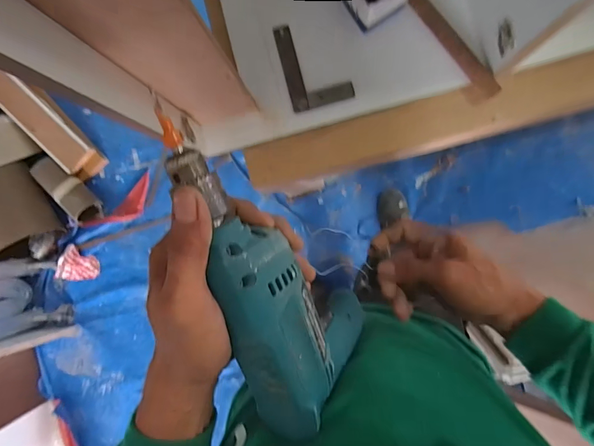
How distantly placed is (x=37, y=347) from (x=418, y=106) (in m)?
1.624

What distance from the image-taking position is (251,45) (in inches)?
31.36

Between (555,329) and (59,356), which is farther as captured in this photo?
(59,356)

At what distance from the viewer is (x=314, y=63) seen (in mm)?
769

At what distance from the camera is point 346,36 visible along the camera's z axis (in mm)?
760

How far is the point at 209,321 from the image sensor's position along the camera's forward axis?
0.231 meters

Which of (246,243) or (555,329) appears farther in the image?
(555,329)

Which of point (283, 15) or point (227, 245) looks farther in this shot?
point (283, 15)

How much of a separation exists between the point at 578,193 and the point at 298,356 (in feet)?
4.712

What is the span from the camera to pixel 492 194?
1.347m

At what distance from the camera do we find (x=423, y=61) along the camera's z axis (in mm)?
748

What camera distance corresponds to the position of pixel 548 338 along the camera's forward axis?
0.344m

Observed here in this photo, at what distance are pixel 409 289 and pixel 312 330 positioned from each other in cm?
18.5

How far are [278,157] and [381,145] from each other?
0.235 metres

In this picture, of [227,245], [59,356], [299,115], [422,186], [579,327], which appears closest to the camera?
[227,245]

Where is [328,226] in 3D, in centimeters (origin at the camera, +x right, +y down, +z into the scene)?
(11.9, 1.2, 142.3)

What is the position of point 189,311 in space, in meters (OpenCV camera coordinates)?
(-0.063, 0.051, 0.222)

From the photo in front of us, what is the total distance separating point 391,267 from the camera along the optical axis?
409 mm

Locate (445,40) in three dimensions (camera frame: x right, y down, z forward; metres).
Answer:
(0.286, -0.352, 0.733)

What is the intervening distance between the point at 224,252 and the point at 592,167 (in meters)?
1.510

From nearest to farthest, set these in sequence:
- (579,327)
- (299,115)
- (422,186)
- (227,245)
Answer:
(227,245) < (579,327) < (299,115) < (422,186)

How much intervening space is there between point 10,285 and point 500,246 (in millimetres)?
1699

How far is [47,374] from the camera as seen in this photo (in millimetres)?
1538
